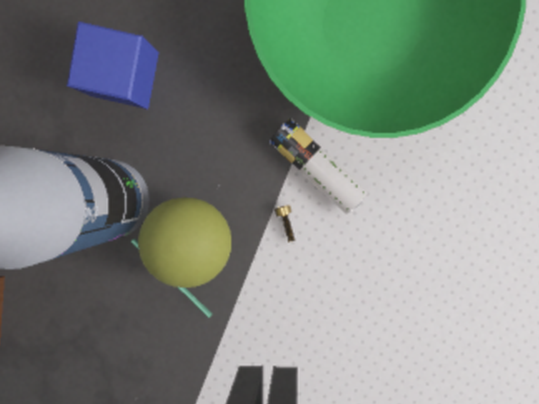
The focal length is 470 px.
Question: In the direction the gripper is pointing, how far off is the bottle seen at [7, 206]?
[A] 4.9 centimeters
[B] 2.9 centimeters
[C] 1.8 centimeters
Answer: [A]

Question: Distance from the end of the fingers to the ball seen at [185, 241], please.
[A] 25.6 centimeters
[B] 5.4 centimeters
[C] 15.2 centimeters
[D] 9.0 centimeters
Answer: [C]

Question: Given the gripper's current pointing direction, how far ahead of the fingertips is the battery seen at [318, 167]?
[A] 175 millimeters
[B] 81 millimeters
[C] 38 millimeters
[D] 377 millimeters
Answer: [A]

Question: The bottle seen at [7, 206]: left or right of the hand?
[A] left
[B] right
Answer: [A]

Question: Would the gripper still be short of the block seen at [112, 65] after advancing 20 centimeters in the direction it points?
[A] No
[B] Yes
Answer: [A]

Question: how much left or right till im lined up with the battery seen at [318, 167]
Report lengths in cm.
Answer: 1.9 centimeters right

